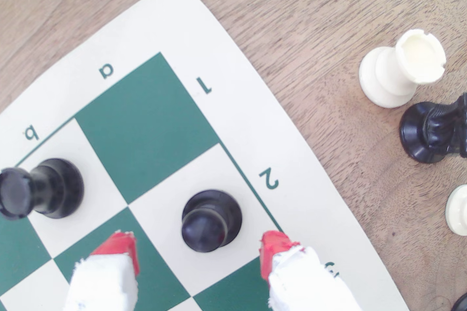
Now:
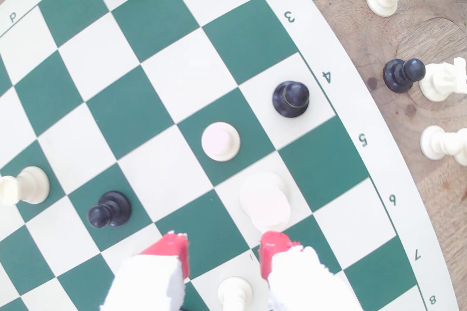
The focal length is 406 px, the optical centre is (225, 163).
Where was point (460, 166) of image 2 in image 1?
out of view
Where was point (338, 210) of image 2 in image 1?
out of view
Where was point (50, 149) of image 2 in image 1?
out of view
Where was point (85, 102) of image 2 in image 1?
out of view
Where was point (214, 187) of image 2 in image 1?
out of view
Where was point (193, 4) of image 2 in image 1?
[176, 261]
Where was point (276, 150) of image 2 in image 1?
out of view
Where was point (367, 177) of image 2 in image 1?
out of view
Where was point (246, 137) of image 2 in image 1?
out of view
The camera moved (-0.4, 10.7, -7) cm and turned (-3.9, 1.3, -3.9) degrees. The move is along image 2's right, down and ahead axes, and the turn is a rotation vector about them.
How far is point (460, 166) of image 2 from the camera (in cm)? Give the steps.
Match in image 1: out of view, so can't triangulate
Estimated depth ≈ 20.2 cm
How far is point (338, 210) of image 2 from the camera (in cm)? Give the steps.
Match in image 1: out of view, so can't triangulate
Estimated depth ≈ 20.3 cm
